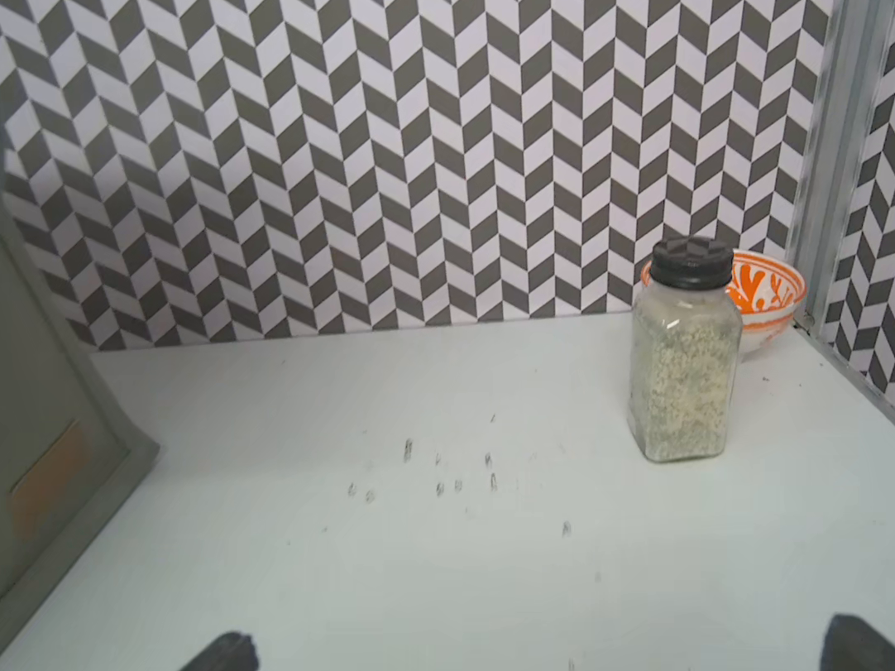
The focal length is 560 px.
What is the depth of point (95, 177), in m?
0.463
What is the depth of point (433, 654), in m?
0.240
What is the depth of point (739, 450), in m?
0.351
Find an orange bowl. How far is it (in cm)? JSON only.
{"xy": [768, 304], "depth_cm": 43.2}
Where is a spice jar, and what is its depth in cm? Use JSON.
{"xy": [687, 364], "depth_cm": 30.3}
